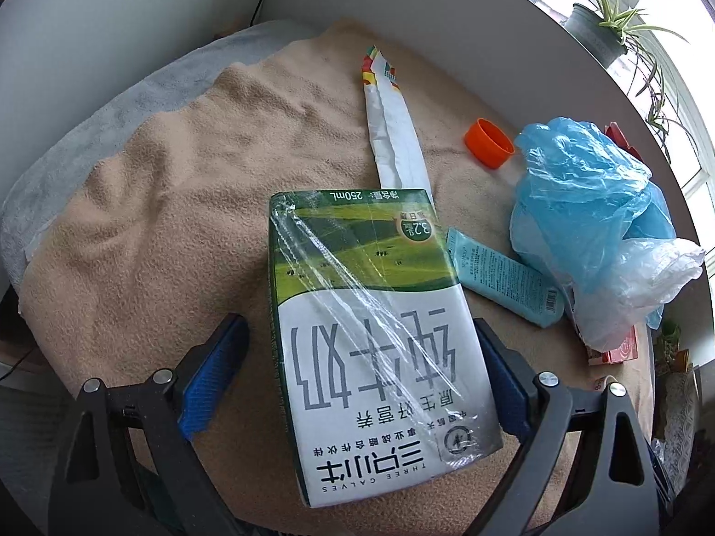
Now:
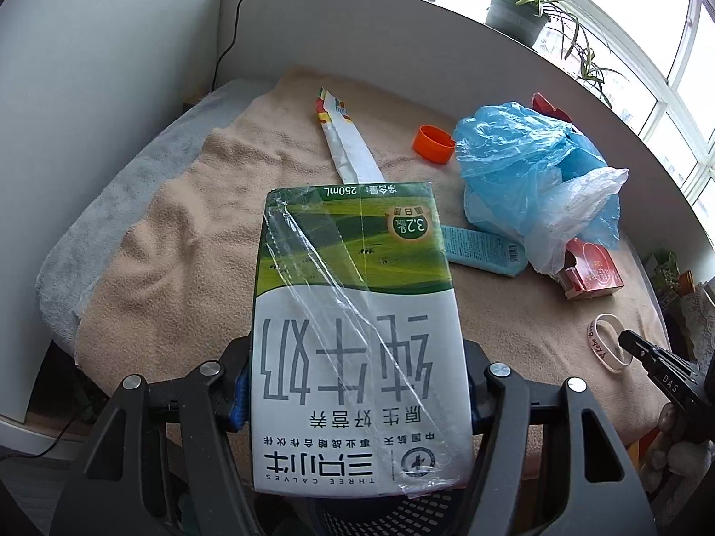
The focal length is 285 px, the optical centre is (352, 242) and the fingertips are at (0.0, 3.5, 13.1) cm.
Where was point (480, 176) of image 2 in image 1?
[546, 201]
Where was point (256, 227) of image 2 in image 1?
[248, 193]
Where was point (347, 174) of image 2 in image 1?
[381, 150]
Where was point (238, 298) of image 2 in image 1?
[199, 287]
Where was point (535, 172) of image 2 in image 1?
[621, 220]
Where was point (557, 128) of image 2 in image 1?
[640, 170]
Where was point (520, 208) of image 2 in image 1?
[591, 259]
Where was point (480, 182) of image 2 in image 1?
[544, 208]
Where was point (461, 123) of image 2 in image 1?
[533, 128]
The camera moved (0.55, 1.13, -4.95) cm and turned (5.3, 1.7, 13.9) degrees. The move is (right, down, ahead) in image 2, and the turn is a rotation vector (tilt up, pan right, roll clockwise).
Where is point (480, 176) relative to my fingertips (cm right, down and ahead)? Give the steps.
Match in image 1: (546, 201)
Lens distortion: too large to triangulate
Depth ≈ 18.0 cm
Right of the camera ≈ 8.9 cm
Down from the camera ≈ -4.6 cm
From the fingertips = (right, down, depth) - fingertips = (8.9, -4.6, 18.0) - (0.0, 3.5, 13.1) = (8.9, -8.1, 4.9) cm
Between the fingers? no
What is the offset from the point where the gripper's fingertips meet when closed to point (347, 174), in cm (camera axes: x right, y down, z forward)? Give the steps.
Match in image 1: (381, 150)
Lens distortion: small
Corrected for the turn = (381, 150) rotated by (-5.3, -1.7, -13.9) degrees = (353, 175)
Shift in x = 353 - 347 = 6 px, too small to triangulate
Depth ≈ 23.1 cm
Right of the camera = (x - centre x) * depth / focal length = (347 - 352) * 23.1 / 285 = -0.4 cm
Down from the camera = (y - centre y) * depth / focal length = (174 - 242) * 23.1 / 285 = -5.5 cm
From the fingertips = (right, down, depth) - fingertips = (-0.4, -5.5, 23.1) - (0.0, 3.5, 13.1) = (-0.4, -9.0, 10.0) cm
Between the fingers? no
